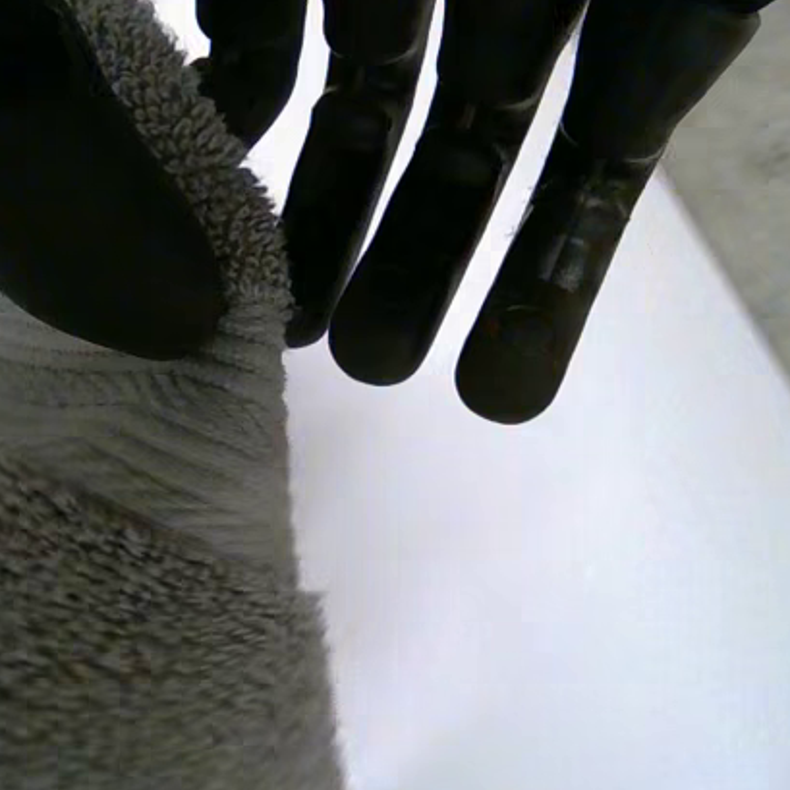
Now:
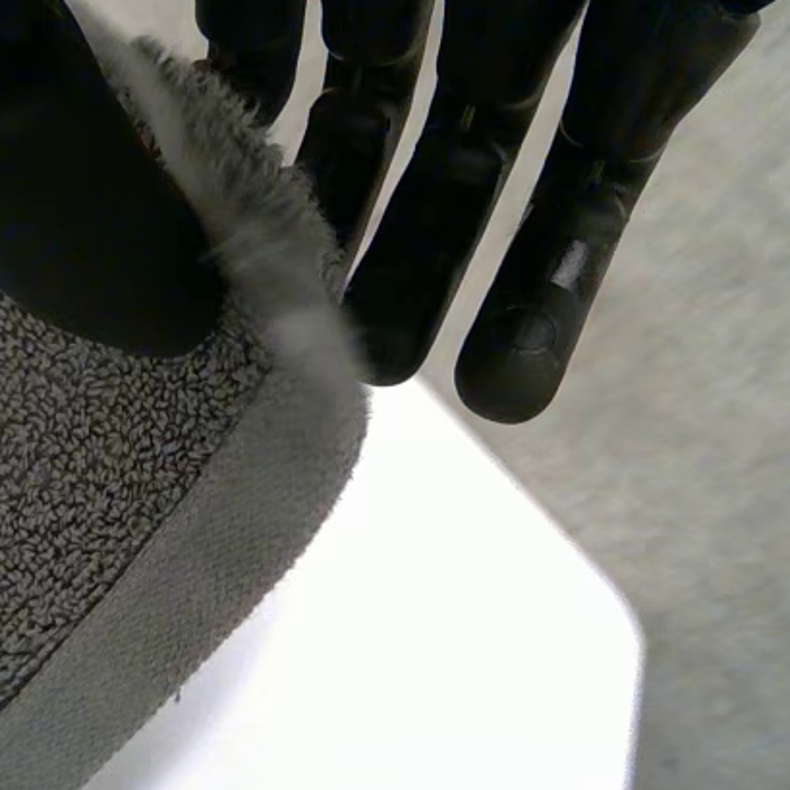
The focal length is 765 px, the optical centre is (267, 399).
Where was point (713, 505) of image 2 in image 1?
out of view
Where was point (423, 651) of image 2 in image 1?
[745, 678]
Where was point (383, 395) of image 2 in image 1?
[734, 369]
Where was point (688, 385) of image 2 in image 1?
out of view
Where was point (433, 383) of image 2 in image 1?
[789, 367]
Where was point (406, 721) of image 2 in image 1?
[719, 753]
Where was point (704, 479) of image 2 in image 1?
out of view
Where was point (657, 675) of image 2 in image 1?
out of view
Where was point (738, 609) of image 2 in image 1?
out of view
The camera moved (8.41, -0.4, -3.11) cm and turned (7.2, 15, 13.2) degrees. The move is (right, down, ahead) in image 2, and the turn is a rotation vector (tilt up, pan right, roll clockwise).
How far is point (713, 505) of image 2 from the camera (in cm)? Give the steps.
In image 1: out of view, so can't triangulate
Depth by eye ≈ 64.1 cm
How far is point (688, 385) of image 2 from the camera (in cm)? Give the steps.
In image 1: out of view, so can't triangulate
Depth by eye ≈ 62.1 cm
